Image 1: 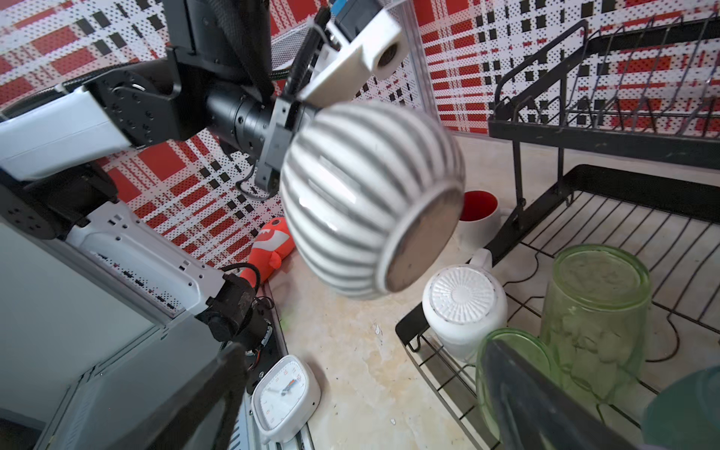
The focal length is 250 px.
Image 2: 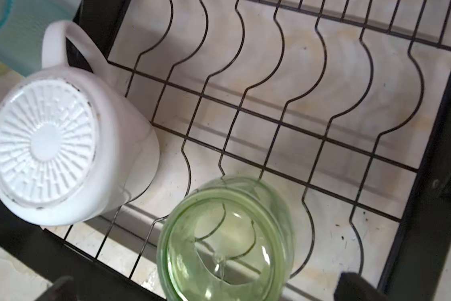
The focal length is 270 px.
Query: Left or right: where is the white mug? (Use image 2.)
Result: left
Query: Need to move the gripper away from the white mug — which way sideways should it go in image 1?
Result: left
